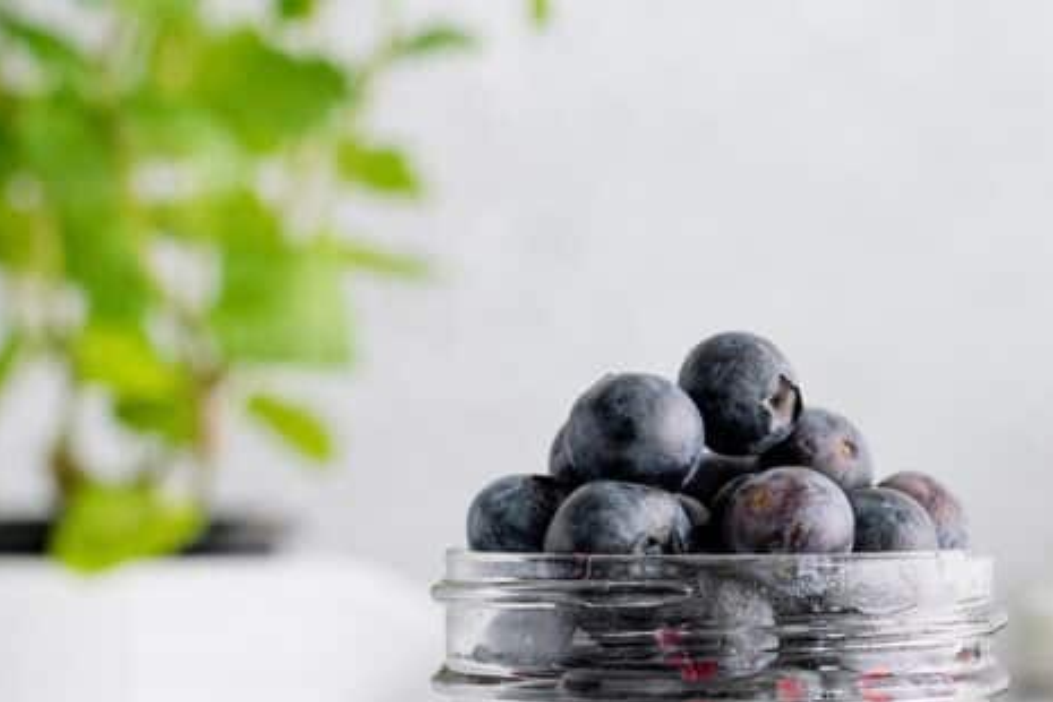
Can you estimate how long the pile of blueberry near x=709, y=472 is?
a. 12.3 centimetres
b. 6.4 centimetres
b

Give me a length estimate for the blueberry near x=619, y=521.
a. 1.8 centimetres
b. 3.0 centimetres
a

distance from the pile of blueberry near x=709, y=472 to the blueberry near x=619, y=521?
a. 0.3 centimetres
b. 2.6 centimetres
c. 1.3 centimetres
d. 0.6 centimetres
b

